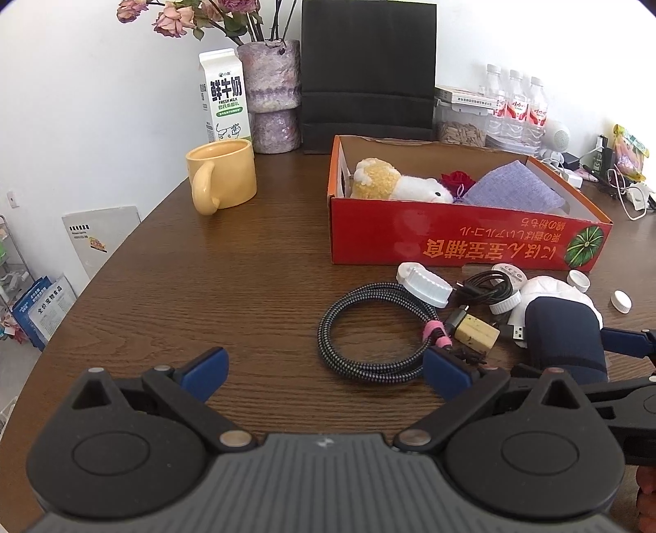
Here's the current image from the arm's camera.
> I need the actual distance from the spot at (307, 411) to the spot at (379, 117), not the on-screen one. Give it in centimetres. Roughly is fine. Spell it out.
fifty-three centimetres
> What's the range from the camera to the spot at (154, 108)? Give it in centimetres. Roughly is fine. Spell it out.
sixty-two centimetres
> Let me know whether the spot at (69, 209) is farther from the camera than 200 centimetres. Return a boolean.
false
